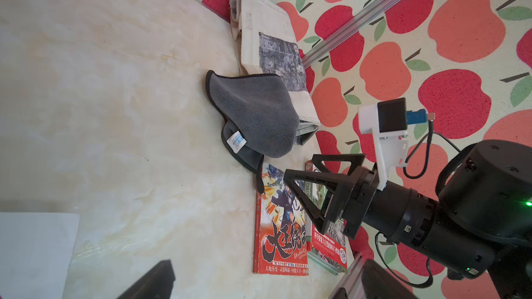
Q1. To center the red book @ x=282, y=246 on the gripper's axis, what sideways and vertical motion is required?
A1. Right: 1.2 inches, down: 9.3 inches.

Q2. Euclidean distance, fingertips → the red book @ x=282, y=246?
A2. 12.5 inches.

